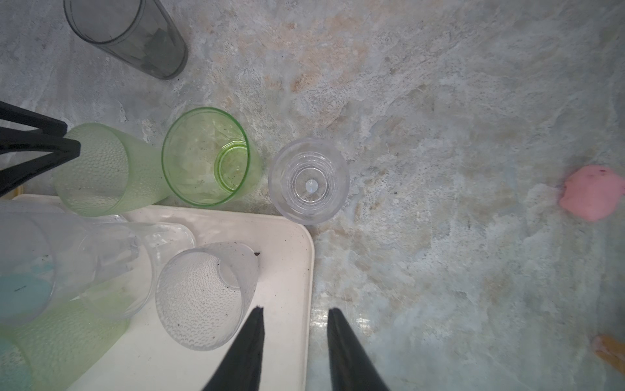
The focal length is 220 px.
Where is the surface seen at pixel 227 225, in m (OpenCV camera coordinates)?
(-0.078, 0.032, 0.250)

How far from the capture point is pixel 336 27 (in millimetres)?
240

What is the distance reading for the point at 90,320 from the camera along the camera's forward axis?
0.703 feet

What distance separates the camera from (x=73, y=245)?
18.5 cm

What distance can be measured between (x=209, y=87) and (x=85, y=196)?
6.25 inches

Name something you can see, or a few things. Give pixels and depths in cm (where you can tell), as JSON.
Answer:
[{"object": "tray", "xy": [277, 270], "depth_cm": 24.3}, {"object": "clear dimpled glass", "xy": [202, 297]}, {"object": "small clear glass", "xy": [309, 183]}]

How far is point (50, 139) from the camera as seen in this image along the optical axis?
0.542 ft

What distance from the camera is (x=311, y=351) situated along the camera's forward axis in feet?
0.80

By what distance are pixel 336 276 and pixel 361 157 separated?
0.12m

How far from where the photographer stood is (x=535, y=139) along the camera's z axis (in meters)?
0.22

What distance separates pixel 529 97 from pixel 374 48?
0.16 meters

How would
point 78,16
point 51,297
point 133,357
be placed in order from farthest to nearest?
point 133,357
point 78,16
point 51,297

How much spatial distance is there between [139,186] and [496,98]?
1.161 ft

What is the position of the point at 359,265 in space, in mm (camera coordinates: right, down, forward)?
(68, 71, 238)

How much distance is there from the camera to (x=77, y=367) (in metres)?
0.19

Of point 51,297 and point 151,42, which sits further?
point 151,42

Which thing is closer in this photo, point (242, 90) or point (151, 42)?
point (151, 42)

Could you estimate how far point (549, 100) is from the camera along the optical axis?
21.8 centimetres
